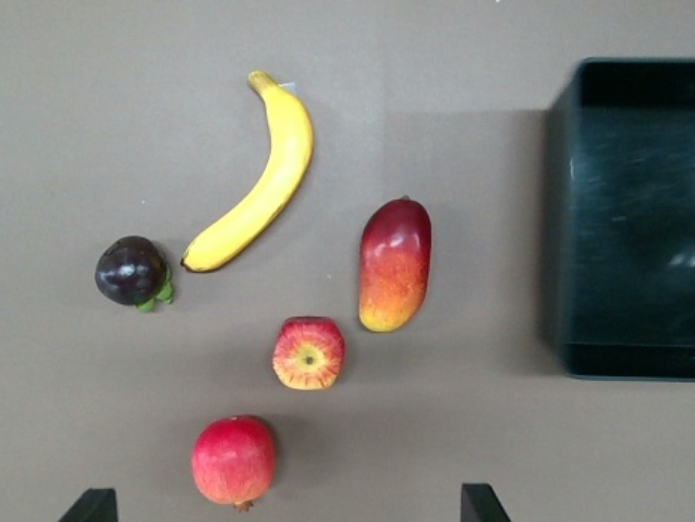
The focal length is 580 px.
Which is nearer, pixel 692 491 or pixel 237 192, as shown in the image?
pixel 237 192

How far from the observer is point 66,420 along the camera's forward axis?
0.555 metres

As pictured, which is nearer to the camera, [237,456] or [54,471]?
[237,456]

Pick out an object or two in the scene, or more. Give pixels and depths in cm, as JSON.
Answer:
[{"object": "yellow banana", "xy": [262, 185], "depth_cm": 51.7}, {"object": "red pomegranate", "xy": [234, 461], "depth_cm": 50.1}, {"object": "red-yellow mango", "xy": [393, 264], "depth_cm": 50.1}, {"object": "small red apple", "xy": [309, 353], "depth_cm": 49.9}, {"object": "dark purple mangosteen", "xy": [132, 273], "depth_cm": 49.6}]

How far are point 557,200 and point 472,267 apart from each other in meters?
0.098

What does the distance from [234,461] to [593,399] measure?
0.353 m

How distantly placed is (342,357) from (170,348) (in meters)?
0.173

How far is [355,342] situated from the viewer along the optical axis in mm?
562

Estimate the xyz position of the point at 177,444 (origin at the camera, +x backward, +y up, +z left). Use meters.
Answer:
(-0.562, -0.182, 0.168)

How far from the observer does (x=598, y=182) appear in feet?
1.822

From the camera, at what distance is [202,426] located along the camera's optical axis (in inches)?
22.11

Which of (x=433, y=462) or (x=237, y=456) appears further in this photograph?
(x=433, y=462)

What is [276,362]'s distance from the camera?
1.642 feet

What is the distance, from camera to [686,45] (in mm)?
551

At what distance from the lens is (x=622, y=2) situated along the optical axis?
0.545m

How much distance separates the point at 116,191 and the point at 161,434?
23.9 cm

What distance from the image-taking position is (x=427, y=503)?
578 mm

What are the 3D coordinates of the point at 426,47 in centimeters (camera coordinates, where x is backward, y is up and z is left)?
(-54.1, 19.6, -7.2)
